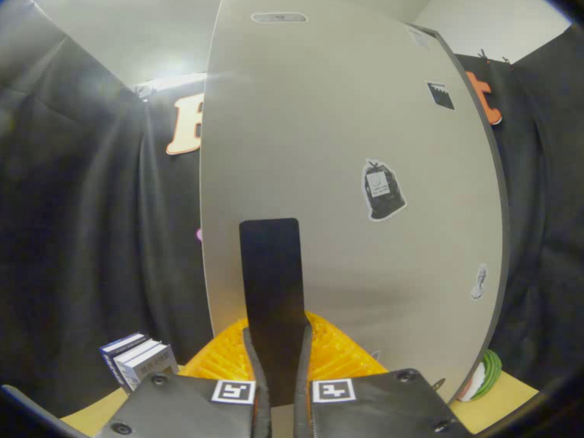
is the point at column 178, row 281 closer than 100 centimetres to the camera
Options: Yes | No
Yes
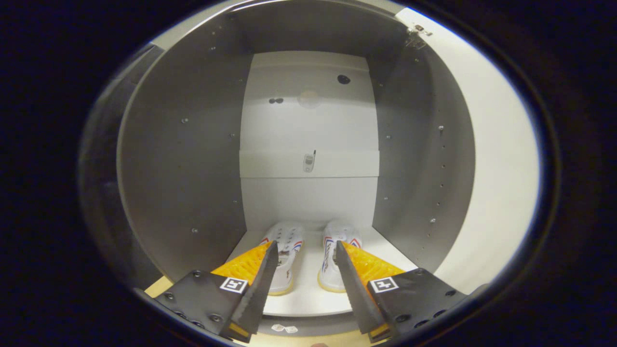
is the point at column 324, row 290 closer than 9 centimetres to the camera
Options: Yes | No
No
